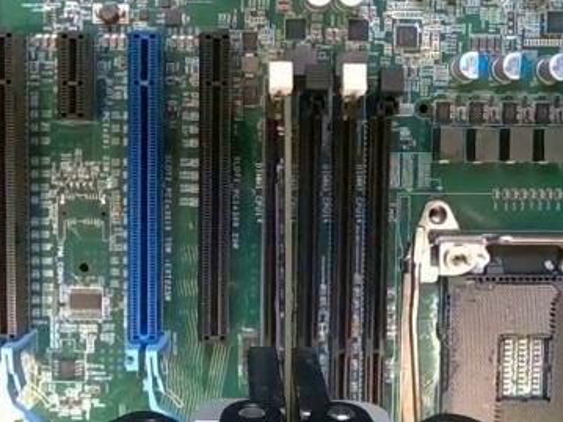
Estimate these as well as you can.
How far is pixel column 55, row 69 from where the picture was taken (meters)? Digits only.
0.178

How far off is pixel column 367, row 308 from whoever took this picture (meters)? Digits only.
0.191

Measure the straight-line distance from pixel column 367, row 308 to pixel column 112, row 207. Measure in meters. Digits only.
0.083

distance from camera to pixel column 112, row 207 (meters)? Digits only.
0.184

